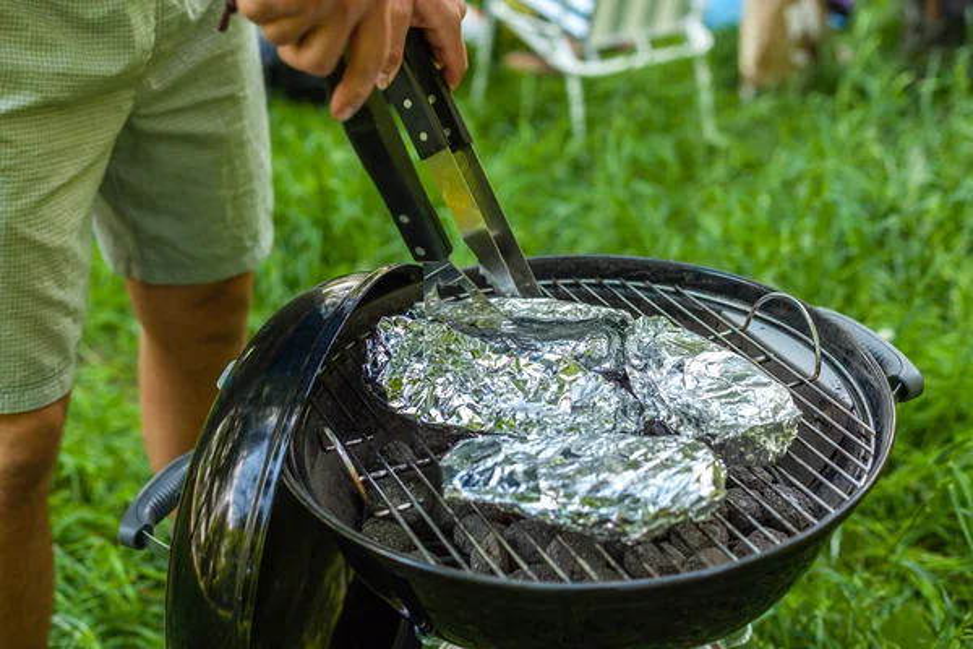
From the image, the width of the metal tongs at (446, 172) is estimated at 7.7 cm.
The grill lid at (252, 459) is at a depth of 110.0 cm.
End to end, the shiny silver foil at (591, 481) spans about 19.3 cm.
